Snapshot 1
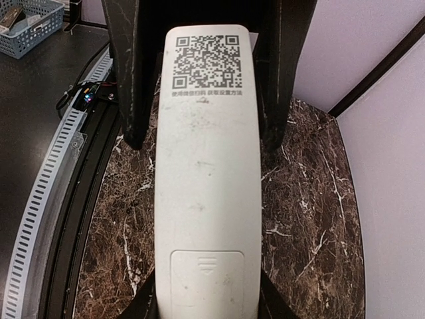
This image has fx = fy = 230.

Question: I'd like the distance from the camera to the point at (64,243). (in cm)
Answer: 31.2 centimetres

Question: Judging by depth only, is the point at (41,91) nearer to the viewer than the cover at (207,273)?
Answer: no

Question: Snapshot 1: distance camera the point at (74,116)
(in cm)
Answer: 42.1 centimetres

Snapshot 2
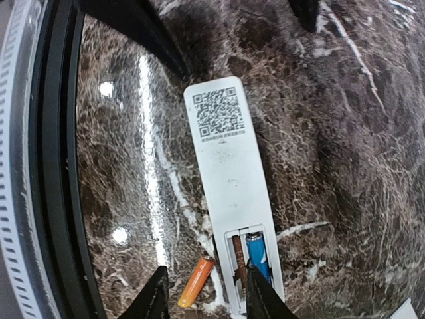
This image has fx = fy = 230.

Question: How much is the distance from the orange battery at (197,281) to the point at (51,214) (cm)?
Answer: 13.2 centimetres

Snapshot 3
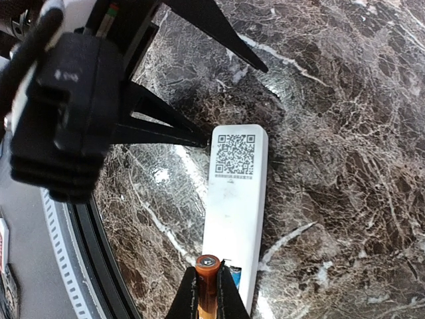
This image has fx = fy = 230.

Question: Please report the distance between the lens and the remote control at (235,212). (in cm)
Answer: 13.8 centimetres

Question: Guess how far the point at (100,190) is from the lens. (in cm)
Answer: 22.6 centimetres

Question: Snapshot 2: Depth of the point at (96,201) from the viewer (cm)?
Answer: 15.4 centimetres

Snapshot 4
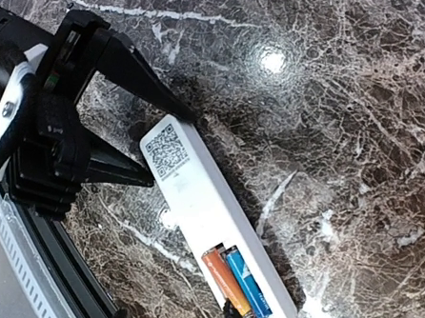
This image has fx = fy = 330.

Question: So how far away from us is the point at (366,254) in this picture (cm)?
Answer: 16.1 centimetres

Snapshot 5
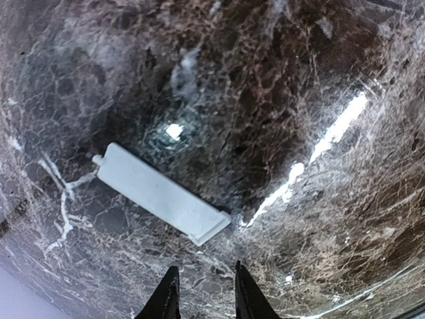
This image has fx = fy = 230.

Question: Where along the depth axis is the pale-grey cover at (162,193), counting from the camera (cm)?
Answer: 9.8 centimetres

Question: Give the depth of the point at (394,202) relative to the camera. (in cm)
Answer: 7.8 centimetres

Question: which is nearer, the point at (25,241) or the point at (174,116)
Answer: the point at (174,116)

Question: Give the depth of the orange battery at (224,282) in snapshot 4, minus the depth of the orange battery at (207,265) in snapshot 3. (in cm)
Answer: 9.3 centimetres

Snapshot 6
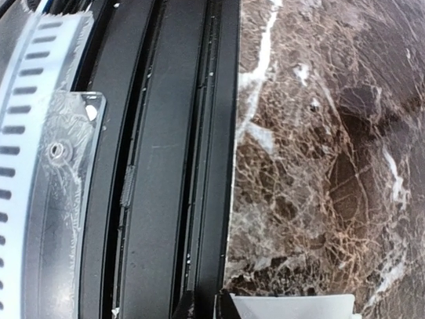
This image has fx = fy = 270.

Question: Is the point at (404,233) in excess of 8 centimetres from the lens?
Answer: yes

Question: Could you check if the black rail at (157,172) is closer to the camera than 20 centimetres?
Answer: yes

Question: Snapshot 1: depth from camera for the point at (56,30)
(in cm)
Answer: 51.2 centimetres

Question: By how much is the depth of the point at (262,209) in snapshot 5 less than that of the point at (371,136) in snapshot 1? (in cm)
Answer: 53.8 centimetres

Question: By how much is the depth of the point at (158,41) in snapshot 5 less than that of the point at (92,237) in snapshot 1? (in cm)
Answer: 27.1 centimetres

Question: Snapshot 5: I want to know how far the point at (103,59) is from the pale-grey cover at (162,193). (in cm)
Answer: 6.0 centimetres

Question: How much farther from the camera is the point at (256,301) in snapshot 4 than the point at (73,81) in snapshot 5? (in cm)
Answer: 9.1 centimetres

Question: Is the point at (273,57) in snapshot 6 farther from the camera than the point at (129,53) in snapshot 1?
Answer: yes

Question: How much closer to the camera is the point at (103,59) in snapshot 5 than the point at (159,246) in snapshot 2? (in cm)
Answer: 7.8 centimetres

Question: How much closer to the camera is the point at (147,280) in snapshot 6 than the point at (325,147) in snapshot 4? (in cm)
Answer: 8.0 centimetres

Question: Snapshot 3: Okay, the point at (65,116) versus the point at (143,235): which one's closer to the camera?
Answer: the point at (65,116)

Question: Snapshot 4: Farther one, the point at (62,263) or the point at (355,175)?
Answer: the point at (62,263)

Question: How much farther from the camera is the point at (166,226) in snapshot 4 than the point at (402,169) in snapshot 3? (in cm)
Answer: 11.7 centimetres

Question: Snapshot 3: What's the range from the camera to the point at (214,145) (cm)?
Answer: 15.1 centimetres

